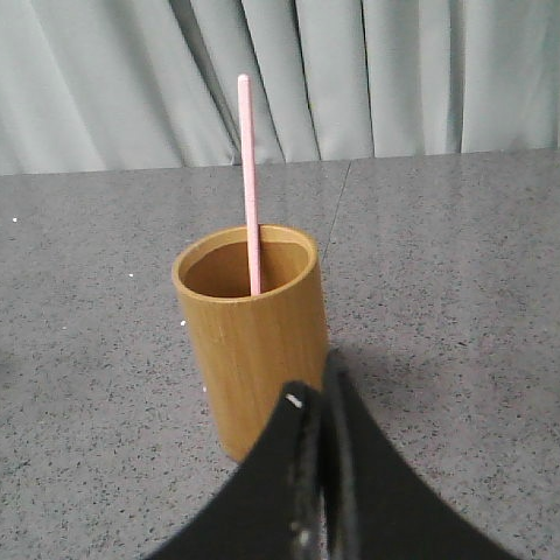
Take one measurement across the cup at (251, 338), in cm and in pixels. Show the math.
Real size ≈ 7.5 cm
Endpoints: (196, 355), (325, 317)
Size in the image = √((325 − 196)² + (355 − 317)²) = 134 px
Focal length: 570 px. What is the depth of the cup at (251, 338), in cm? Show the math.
Distance = focal length × real size / size in the image = 570 × 7.5 / 134 = 31.9 cm
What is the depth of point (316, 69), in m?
0.694
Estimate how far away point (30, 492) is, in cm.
36.6
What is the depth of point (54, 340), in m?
0.500
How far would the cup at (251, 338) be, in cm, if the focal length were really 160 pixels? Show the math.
Distance = focal length × real size / size in the image = 160 × 7.5 / 134 = 9.0 cm
